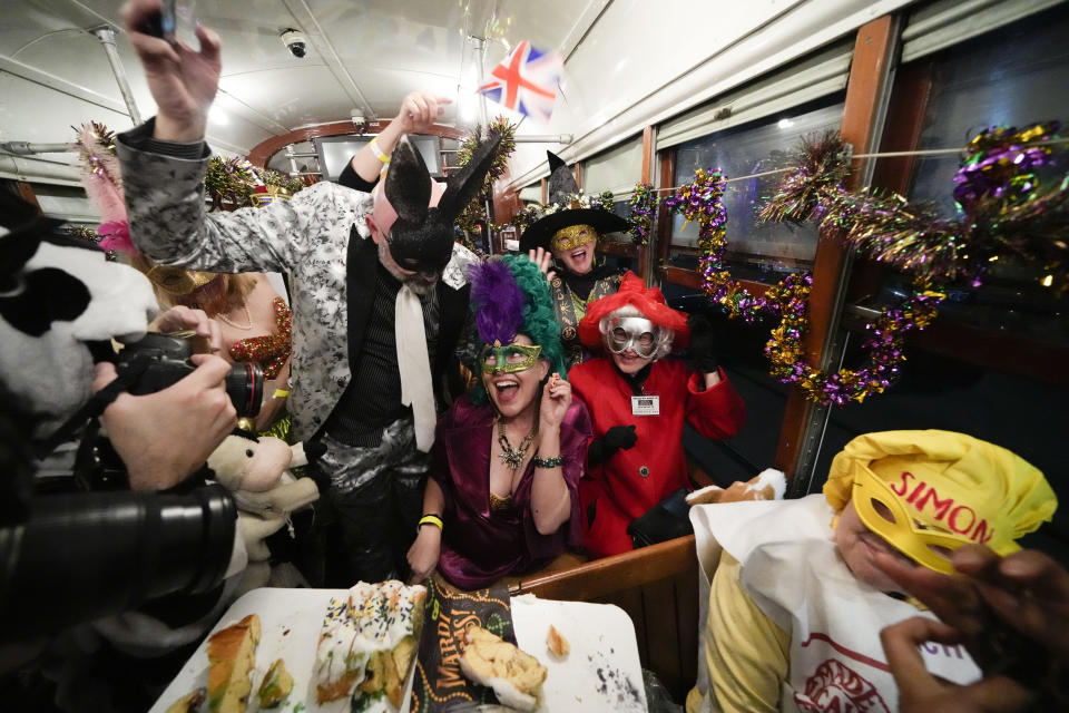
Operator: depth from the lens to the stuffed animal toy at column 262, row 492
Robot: About 727 mm.
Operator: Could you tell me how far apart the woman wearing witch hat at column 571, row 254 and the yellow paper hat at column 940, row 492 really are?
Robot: I get 1305 mm.
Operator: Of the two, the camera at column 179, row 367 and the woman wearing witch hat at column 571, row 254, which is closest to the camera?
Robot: That's the camera.
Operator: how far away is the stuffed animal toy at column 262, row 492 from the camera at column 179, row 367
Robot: Around 305 mm, point to point.
